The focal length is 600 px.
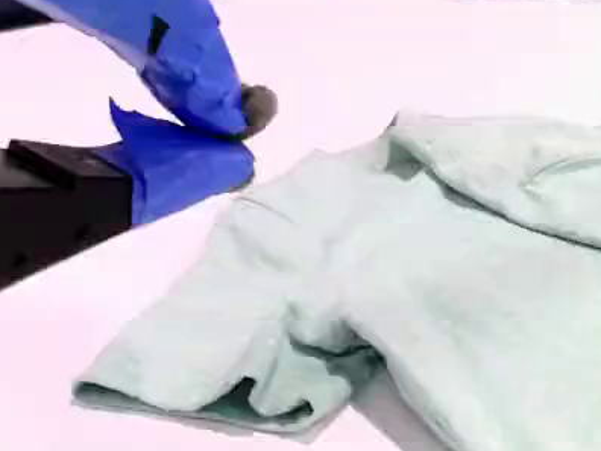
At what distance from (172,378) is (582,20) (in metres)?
0.338

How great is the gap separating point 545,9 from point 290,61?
17.7 centimetres

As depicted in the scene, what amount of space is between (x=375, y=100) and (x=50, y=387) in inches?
7.90

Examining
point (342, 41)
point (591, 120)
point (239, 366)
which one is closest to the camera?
point (239, 366)

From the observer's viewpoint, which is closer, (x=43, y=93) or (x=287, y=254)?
(x=287, y=254)

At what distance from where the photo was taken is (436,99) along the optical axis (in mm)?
278

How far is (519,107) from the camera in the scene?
0.834 feet

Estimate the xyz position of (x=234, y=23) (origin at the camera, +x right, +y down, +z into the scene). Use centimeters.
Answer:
(-6.2, -18.8, 54.4)

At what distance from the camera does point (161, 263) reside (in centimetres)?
18.8

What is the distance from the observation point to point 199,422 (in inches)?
5.15

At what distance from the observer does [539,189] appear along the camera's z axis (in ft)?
0.602

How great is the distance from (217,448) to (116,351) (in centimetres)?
4.3

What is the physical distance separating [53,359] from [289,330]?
62mm

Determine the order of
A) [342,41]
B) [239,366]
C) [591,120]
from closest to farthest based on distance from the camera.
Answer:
1. [239,366]
2. [591,120]
3. [342,41]

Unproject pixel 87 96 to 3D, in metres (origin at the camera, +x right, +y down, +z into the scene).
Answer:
(-0.143, -0.086, 0.391)

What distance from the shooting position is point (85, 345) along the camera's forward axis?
15.8 centimetres

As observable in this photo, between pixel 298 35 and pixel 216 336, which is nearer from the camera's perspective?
pixel 216 336

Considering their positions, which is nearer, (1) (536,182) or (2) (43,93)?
(1) (536,182)

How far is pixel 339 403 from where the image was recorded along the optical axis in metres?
0.130

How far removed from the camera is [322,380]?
0.445ft

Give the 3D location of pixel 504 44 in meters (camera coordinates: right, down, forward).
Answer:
(0.117, -0.104, 0.340)

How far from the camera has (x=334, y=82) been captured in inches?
12.86

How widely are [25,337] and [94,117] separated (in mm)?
202
